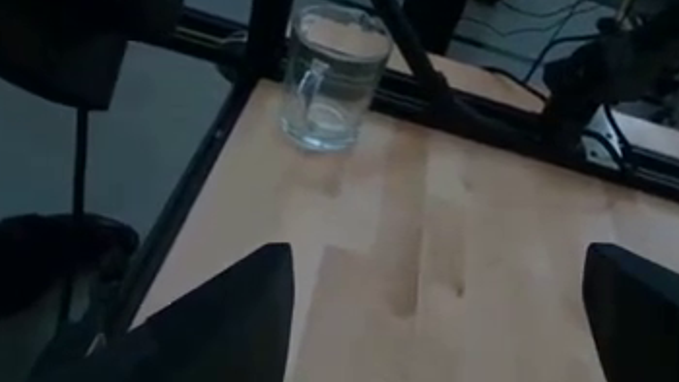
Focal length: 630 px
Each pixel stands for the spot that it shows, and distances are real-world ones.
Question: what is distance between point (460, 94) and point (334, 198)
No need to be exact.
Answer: 26 cm

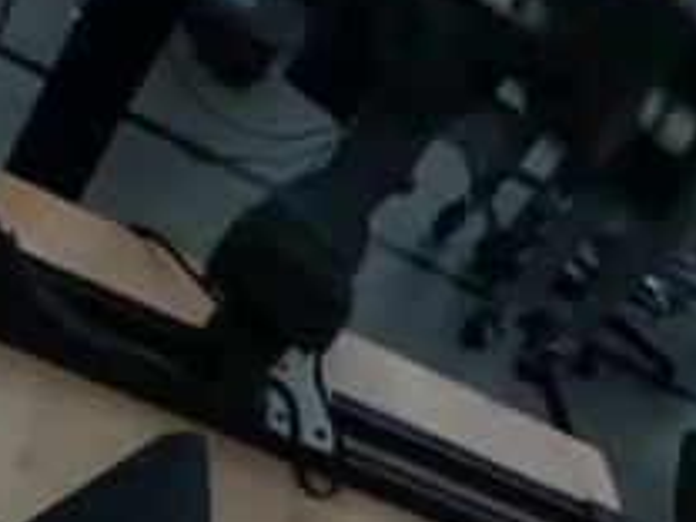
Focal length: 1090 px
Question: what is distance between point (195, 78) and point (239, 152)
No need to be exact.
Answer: 34 cm

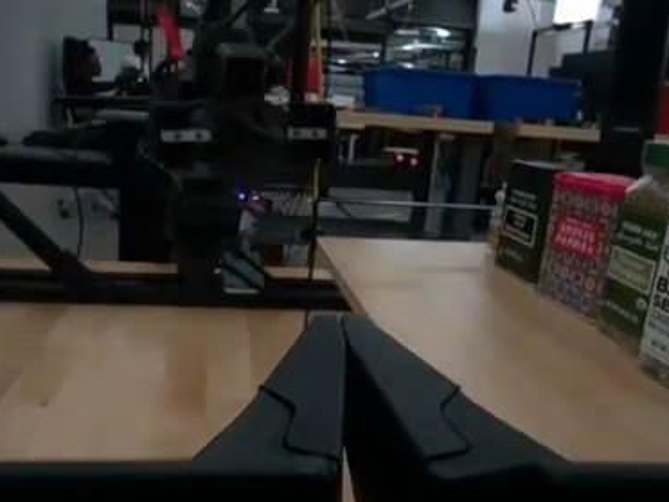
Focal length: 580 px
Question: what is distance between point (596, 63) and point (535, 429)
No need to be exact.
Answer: 446 cm

